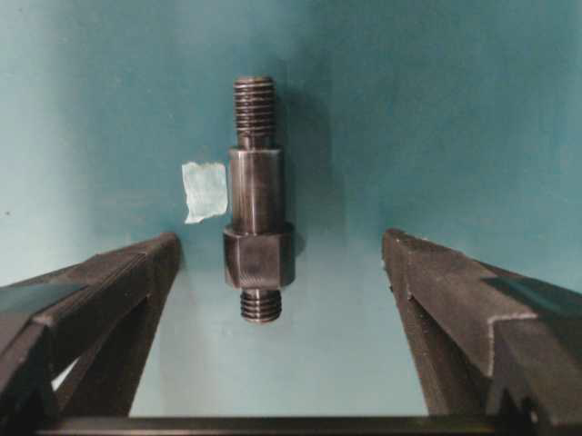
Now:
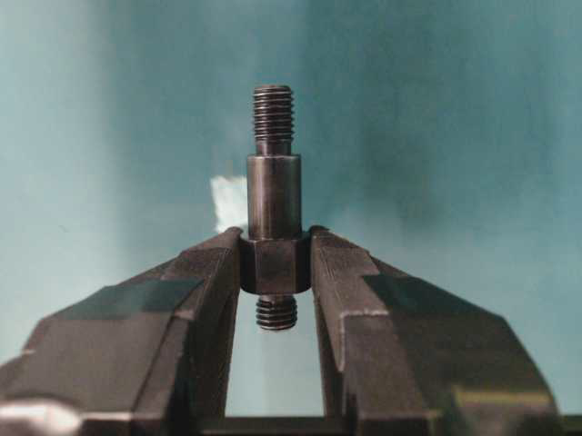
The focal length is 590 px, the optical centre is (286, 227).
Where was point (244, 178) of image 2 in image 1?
[219, 165]
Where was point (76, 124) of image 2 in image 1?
[22, 94]
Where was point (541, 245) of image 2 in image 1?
[546, 251]
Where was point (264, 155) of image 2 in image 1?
[246, 149]
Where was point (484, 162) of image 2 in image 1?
[491, 157]
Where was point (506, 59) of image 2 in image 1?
[525, 41]
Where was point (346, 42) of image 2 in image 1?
[344, 11]
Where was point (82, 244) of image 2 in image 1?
[28, 233]
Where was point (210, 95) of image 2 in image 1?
[183, 67]
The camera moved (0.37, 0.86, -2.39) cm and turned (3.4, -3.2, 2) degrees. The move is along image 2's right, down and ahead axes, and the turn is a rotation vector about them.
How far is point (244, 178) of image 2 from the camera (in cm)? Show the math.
In image 1: (219, 165)
Lens distortion: small
With the camera's turn undone = (219, 165) rotated by (-3.4, 3.2, -2) degrees = (251, 202)
Disparity in y = 202 − 178 = 24 px
Pixels from centre = 202 − 227 = -25 px
Depth = (focal length × move down − pixels from centre × move ahead) / disparity = (590 × 0.86 − (-25) × (-2.39)) / 24 = (507.4 − 59.75) / 24 = 447.65 / 24 = 18.7 cm
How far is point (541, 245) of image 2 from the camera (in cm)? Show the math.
In image 1: (546, 251)
Lens distortion: small
With the camera's turn undone = (546, 251) rotated by (-3.4, 3.2, -2) degrees = (589, 277)
Disparity in x = 589 − 541 = 48 px
Pixels from centre = 589 − 286 = 303 px
Depth = (focal length × move right − pixels from centre × move ahead) / disparity = (590 × 0.37 − 303 × (-2.39)) / 48 = (218.3 − (-724.17)) / 48 = 942.47 / 48 = 19.6 cm
